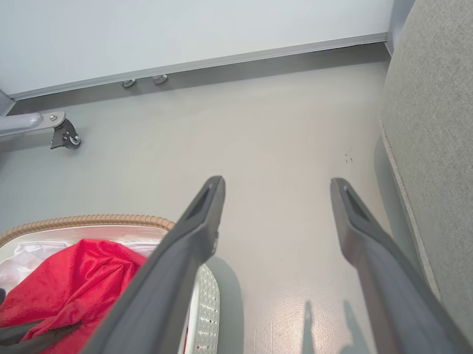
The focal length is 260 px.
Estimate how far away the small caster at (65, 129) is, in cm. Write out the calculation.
Actual size: about 6.4 cm
Edges: (65, 119), (65, 147)
Size in the image = 147 - 119 = 28 px
Depth = focal length * actual size / size in the image = 260 * 6.4 / 28 = 59.4 cm
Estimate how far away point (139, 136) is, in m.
0.59
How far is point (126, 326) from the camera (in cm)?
5.4
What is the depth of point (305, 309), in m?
0.35
